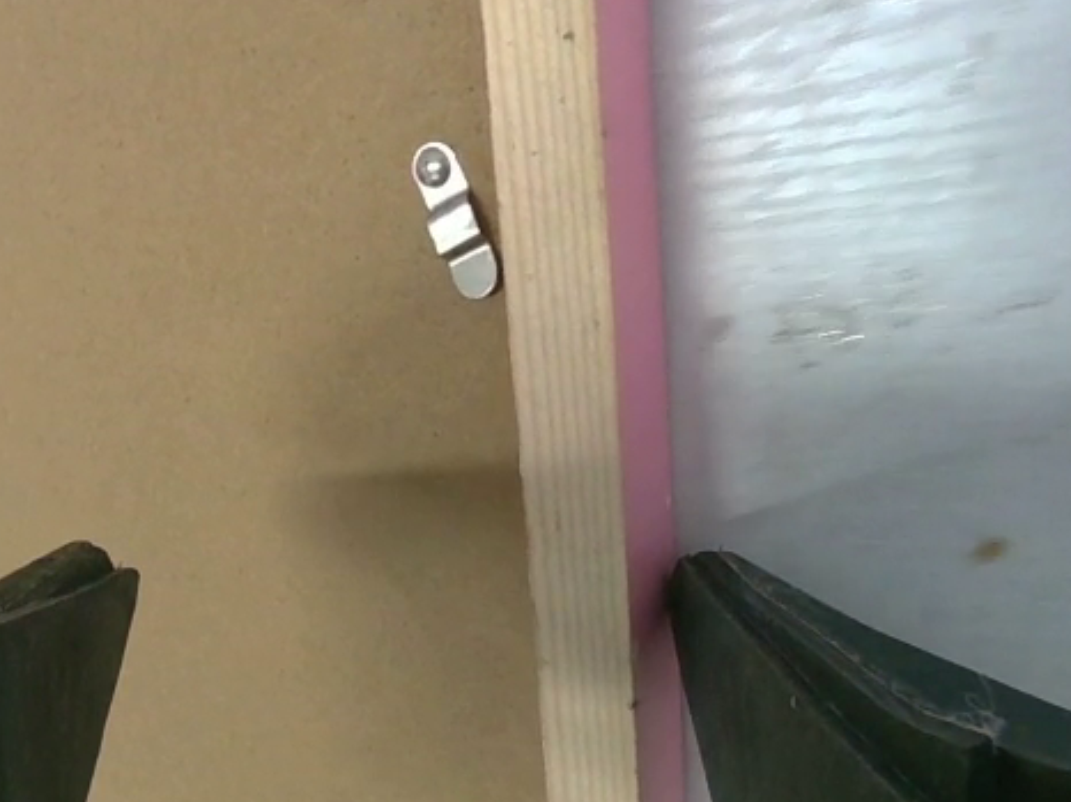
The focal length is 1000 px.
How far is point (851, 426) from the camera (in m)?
0.135
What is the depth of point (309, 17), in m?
0.160
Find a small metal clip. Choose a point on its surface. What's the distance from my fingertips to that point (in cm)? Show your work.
Where the fingertips would meet: pixel (395, 567), depth ≈ 14.9 cm
Small metal clip: pixel (460, 240), depth ≈ 15.4 cm
Forward = object depth - fingertip depth = 15.4 - 14.9 = 0.5 cm
Right of the fingertips ≈ 1.0 cm
Down from the fingertips ≈ -5.0 cm
Total distance = sqrt(forward^2 + right^2 + down^2) = sqrt(0.5^2 + 1.0^2 + (-5.0)^2) = 5.1 cm
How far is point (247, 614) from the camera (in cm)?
20.2
